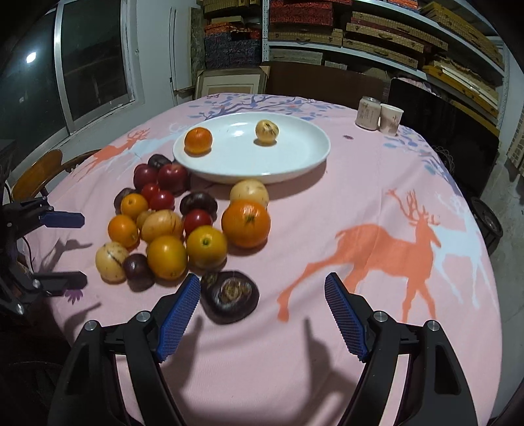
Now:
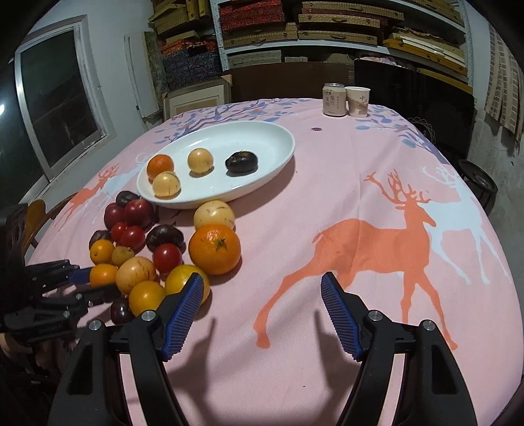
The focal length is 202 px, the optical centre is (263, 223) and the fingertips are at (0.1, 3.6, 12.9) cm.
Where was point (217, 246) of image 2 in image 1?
[246, 221]
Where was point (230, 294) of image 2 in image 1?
[254, 267]
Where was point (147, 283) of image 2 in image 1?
[171, 238]
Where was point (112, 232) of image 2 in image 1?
[143, 191]
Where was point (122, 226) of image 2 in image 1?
[155, 187]
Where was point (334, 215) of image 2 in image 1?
[357, 218]
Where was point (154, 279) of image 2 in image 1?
[179, 238]
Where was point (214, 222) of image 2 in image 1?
[251, 199]
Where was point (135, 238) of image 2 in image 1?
[165, 201]
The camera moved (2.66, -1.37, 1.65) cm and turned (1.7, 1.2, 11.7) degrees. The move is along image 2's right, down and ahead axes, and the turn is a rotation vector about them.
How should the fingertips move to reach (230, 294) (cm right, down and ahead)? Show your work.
Match in image 1: (254, 267)
Lens distortion: too large to triangulate
Estimated depth ~ 16.0 cm
Right of the camera ~ -2.8 cm
Down from the camera ~ 5.9 cm
From the fingertips = (right, down, depth) - fingertips = (-2.8, 5.9, 16.0) - (0.1, 3.6, 12.9) = (-2.9, 2.3, 3.1) cm
Between the fingers? no
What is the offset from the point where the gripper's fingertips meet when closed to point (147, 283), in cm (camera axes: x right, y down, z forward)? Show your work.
Match in image 1: (171, 238)
Lens distortion: too large to triangulate
Estimated depth ~ 14.3 cm
Right of the camera ~ -9.6 cm
Down from the camera ~ 5.0 cm
From the fingertips = (right, down, depth) - fingertips = (-9.6, 5.0, 14.3) - (0.1, 3.6, 12.9) = (-9.7, 1.4, 1.4) cm
Between the fingers? no
